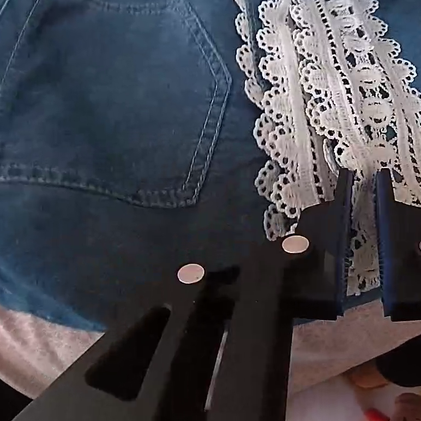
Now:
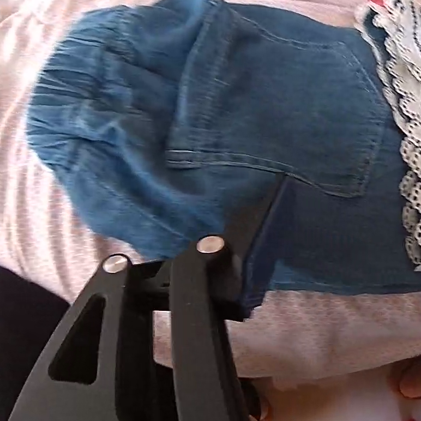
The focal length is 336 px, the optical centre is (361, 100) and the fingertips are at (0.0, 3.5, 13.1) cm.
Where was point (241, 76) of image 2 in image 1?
[50, 58]
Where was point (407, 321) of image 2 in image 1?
[297, 354]
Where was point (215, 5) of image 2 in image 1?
out of view
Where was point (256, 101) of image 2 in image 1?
[66, 89]
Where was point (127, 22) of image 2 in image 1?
out of view
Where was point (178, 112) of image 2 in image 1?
out of view
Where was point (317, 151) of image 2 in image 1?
[135, 148]
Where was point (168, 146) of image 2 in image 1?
out of view
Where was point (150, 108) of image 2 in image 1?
out of view
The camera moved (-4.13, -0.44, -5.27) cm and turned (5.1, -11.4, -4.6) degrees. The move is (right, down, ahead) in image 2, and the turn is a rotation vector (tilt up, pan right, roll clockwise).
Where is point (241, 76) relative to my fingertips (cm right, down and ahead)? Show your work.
Match in image 1: (50, 58)
Lens distortion: too large to triangulate
Estimated depth: about 17.0 cm
Right of the camera: about -6.4 cm
Down from the camera: about -1.3 cm
Offset = (right, down, depth) - fingertips = (-6.4, -1.3, 17.0) - (0.0, 3.5, 13.1) = (-6.4, -4.8, 3.9) cm
Is that point where the fingertips would close? no
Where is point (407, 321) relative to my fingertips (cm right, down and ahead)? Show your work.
Match in image 1: (297, 354)
Lens distortion: too large to triangulate
Estimated depth: about 16.8 cm
Right of the camera: about 2.7 cm
Down from the camera: about 13.2 cm
Offset = (right, down, depth) - fingertips = (2.7, 13.2, 16.8) - (0.0, 3.5, 13.1) = (2.7, 9.7, 3.7) cm
Is that point where the fingertips would close? no
